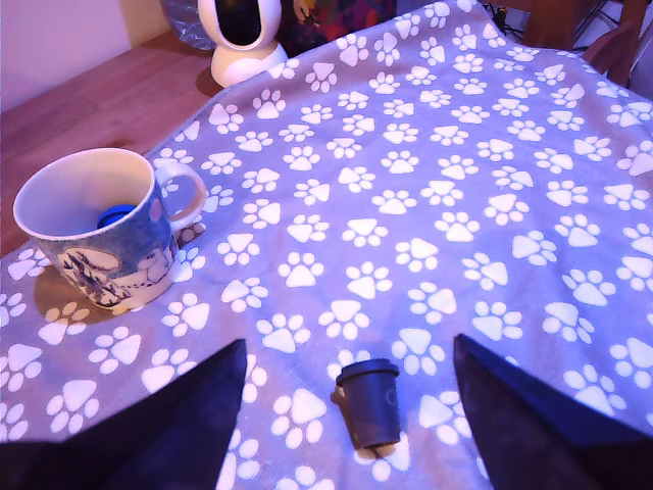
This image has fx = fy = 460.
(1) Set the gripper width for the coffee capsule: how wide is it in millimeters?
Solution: ~27 mm
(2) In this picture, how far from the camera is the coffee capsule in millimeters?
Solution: ~243 mm
